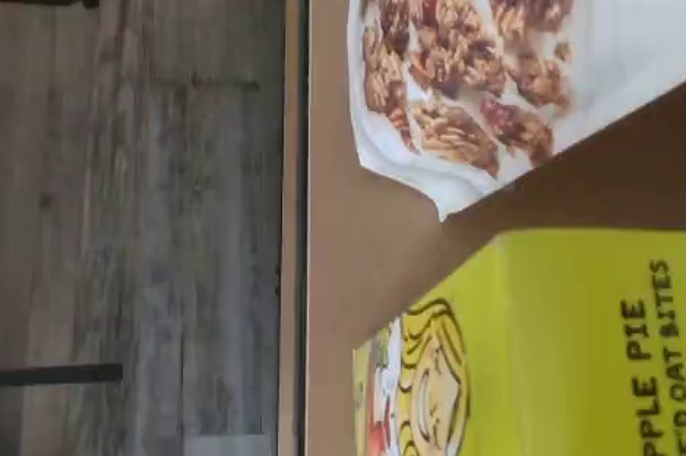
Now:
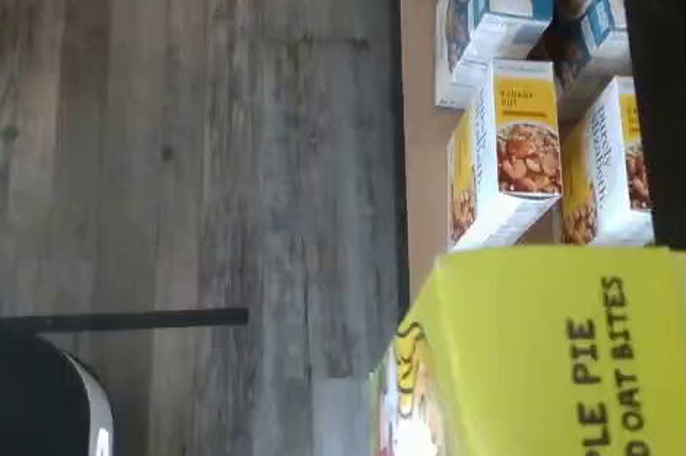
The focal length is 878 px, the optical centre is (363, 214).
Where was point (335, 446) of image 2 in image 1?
out of view
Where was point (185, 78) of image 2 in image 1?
[67, 123]
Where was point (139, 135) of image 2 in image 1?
[18, 183]
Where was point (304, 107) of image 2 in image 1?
[190, 153]
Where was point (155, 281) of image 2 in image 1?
[28, 336]
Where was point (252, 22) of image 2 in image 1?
[139, 64]
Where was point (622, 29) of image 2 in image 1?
hidden
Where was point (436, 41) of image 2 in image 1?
hidden
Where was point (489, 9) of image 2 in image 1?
hidden
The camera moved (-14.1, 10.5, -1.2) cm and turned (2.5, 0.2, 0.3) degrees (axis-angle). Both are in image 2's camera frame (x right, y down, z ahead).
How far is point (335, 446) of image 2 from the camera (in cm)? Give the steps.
Match in image 1: out of view, so can't triangulate
Depth by eye ≈ 94.3 cm
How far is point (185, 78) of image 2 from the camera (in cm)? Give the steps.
Match in image 1: (67, 123)
Lens distortion: small
Without the rotation = (67, 123) rotated by (-2.5, -0.2, -0.3) degrees = (64, 163)
Parallax in x = 64 - 185 = -121 px
Pixels from centre = 64 - 363 = -299 px
Depth = (focal length * move right - pixels from centre * move ahead) / parallax = (878 * (-14.1) - (-299) * (-1.2)) / (-121) = (-12379.8 - 358.8) / (-121) = -12738.6 / (-121) = 105.3 cm
